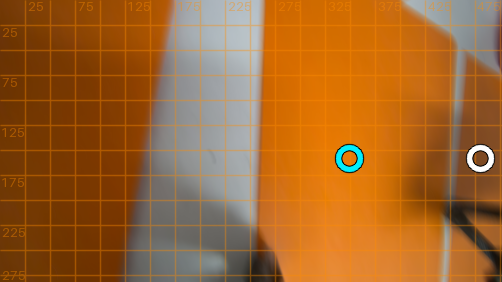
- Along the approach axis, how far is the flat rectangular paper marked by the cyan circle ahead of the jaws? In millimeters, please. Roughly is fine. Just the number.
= 46
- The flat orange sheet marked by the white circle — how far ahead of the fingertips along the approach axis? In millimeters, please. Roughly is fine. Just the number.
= 145
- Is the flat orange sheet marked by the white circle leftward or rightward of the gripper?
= right
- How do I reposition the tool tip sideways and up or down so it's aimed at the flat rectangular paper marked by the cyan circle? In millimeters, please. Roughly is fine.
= right 54 and up 26
